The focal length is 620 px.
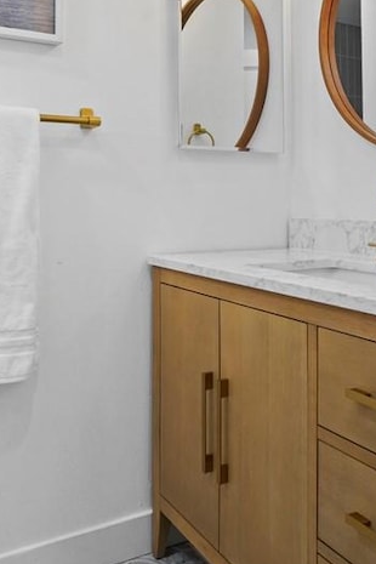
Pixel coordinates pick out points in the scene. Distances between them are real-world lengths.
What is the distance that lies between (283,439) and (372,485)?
0.78ft

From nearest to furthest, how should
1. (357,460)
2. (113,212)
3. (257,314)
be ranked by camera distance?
1. (357,460)
2. (257,314)
3. (113,212)

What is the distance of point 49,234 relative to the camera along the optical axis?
1612mm

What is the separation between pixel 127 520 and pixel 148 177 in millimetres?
946

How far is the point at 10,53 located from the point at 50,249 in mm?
516

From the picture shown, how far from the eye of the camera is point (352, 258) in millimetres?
1776

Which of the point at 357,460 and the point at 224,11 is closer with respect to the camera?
the point at 357,460

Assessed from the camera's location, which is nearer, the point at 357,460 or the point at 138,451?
the point at 357,460

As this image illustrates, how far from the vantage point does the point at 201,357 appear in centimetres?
156

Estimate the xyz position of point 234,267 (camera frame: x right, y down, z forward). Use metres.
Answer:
(0.11, -0.04, 1.46)

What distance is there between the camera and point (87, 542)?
5.82ft

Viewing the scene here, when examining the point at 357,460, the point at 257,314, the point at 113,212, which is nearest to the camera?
the point at 357,460

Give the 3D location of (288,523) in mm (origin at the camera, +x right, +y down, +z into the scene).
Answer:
(190, 455, 1314)

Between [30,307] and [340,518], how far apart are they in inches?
30.9

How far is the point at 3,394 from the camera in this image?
1593mm

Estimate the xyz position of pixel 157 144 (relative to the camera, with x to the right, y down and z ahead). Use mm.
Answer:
(-90, -397, 1748)

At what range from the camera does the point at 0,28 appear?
144 centimetres

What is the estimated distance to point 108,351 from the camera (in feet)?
5.74

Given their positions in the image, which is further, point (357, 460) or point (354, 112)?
point (354, 112)

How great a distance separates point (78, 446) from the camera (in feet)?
5.68

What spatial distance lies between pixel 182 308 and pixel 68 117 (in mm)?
581

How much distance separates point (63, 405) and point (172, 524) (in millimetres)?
451

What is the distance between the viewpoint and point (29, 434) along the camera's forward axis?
165cm
